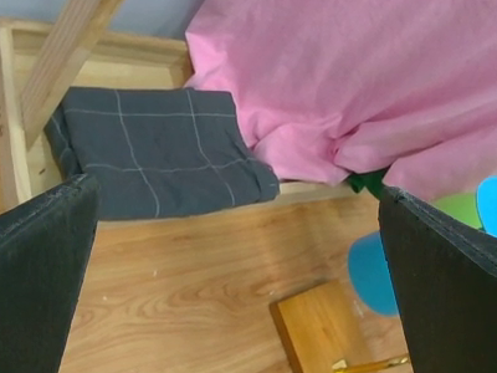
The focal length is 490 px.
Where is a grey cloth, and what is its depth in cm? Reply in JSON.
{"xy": [168, 153], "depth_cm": 57.5}
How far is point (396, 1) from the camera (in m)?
0.542
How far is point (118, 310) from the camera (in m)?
0.508
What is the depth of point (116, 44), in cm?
61.9
